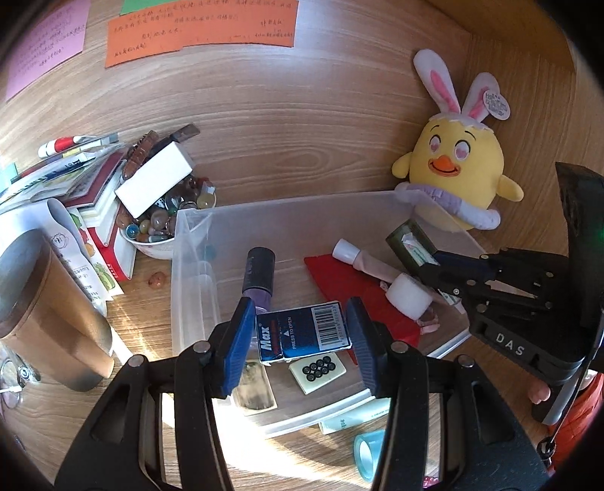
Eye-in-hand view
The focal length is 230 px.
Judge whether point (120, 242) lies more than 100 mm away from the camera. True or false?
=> True.
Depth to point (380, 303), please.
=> Approx. 18.2 cm.
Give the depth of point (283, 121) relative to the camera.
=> Approx. 25.2 cm.
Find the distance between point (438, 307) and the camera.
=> Approx. 20.8 cm.
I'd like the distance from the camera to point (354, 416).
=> Approx. 12.4 cm.
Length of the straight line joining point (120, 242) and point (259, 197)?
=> Approx. 18.9 cm.
